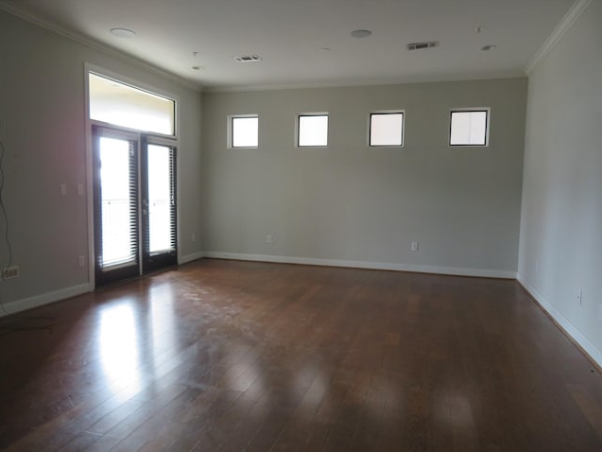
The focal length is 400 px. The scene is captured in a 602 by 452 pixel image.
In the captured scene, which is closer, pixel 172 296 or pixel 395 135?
pixel 172 296

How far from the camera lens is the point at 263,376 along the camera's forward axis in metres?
2.75

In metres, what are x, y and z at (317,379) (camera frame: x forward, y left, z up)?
(2.72, -0.11, -1.04)

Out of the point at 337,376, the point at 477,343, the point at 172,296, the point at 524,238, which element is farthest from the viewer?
the point at 524,238

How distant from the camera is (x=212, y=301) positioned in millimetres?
4553

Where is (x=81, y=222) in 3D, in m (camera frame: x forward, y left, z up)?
(4.67, 2.54, 0.04)

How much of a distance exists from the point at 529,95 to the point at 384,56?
88.0 inches

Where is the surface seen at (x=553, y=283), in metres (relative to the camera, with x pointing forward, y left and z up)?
(4.20, -2.63, -0.60)

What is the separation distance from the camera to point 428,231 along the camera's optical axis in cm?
626

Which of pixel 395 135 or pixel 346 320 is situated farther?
pixel 395 135

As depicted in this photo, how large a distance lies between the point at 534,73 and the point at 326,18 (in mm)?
3189

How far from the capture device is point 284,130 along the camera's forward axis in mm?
6812

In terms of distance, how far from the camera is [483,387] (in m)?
2.65

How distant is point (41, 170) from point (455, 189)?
17.7 ft

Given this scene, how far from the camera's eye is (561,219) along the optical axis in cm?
401

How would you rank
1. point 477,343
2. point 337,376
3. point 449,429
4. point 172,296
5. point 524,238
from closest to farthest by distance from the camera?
point 449,429 < point 337,376 < point 477,343 < point 172,296 < point 524,238

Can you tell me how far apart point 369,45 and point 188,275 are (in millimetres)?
3893

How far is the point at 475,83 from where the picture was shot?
234 inches

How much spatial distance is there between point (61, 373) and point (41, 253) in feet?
6.36

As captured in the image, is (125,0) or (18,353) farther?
(125,0)

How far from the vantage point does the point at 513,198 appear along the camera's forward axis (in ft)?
19.4

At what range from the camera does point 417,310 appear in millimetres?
4345

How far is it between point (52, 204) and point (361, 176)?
4.28 metres
